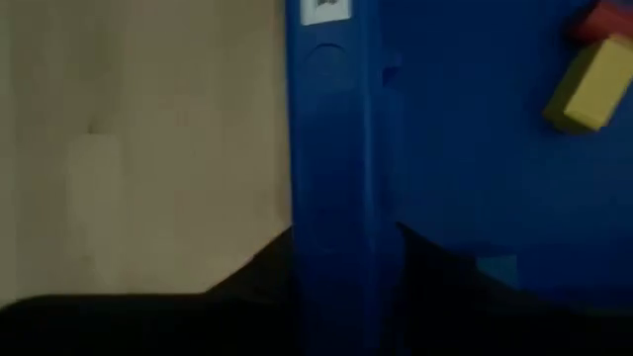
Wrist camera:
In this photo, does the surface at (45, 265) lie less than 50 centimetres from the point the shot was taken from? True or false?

True

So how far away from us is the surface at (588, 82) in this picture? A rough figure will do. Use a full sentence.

In this image, the depth of the surface at (588, 82) is roughly 22 centimetres.

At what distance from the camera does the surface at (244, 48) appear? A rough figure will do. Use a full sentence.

From where the picture was taken, the surface at (244, 48) is about 25 centimetres away.

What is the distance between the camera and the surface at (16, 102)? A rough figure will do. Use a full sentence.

The scene depth at the surface at (16, 102) is 25 centimetres.

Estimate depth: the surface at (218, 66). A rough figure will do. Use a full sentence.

The scene depth at the surface at (218, 66) is 25 centimetres.

